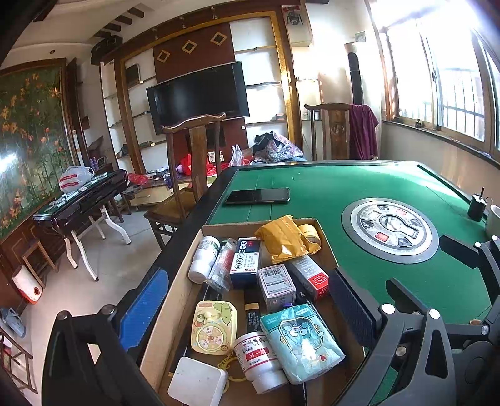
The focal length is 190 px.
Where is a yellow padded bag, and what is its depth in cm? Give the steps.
Position in the image: (286, 239)
Edges: (268, 252), (301, 230)
Size in pixels = sqrt((301 - 268)^2 + (252 - 230)^2) = 40 px
True size: about 5.1 cm
Depth = focal length * true size / size in pixels = 190 * 5.1 / 40 = 24.2 cm
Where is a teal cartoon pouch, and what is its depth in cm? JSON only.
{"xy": [302, 340], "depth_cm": 13.4}
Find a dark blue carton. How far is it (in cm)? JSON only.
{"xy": [245, 258], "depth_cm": 24.3}
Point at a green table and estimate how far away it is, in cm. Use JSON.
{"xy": [359, 190], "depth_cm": 44.6}
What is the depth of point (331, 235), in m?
0.316
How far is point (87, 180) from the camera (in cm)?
121.1
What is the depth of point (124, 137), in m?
2.231
